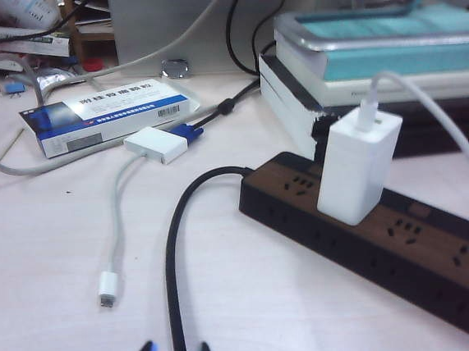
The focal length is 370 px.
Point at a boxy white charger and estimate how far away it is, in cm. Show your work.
Location: (358, 167)
Endpoints: (339, 221), (370, 109)
Span in the image = sqrt((370 - 339)^2 + (221 - 109)^2) = 116 px
Real span ≈ 8.3 cm
Depth = focal length * real span / span in the image = 370 * 8.3 / 116 = 26.5 cm
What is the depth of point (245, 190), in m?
0.316
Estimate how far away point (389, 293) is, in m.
0.259
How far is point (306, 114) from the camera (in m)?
0.388
